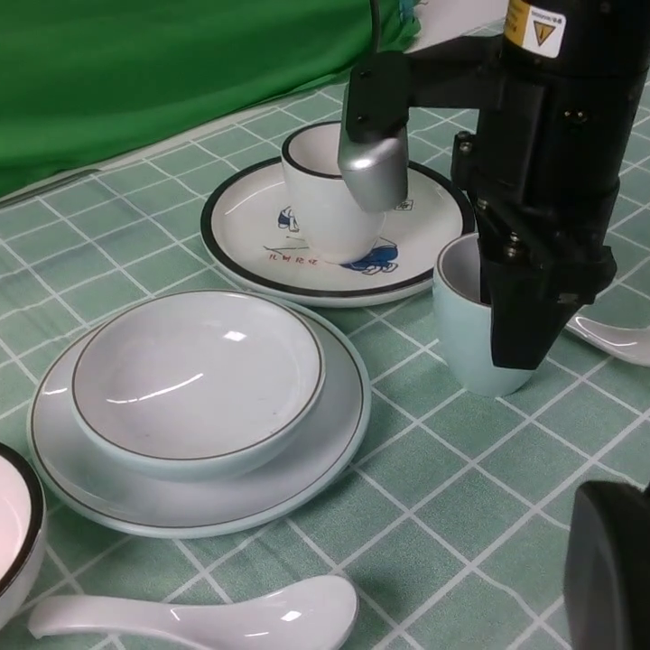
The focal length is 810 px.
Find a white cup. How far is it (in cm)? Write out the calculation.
Pixel: (340, 228)
Opposite edges: (296, 131), (361, 258)
Apparent span = sqrt((361 - 296)^2 + (258 - 131)^2) = 143 px
Real span ≈ 9.4 cm
Depth = focal length * real span / apparent span = 810 * 9.4 / 143 = 53.2 cm
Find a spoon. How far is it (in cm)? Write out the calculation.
Pixel: (297, 619)
Opposite edges: (32, 612), (357, 612)
Apparent span = 357 - 32 = 325 px
Real span ≈ 14.1 cm
Depth = focal length * real span / apparent span = 810 * 14.1 / 325 = 35.1 cm
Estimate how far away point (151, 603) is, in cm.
35.6
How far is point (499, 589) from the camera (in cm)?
37.2
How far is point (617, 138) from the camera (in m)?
0.32
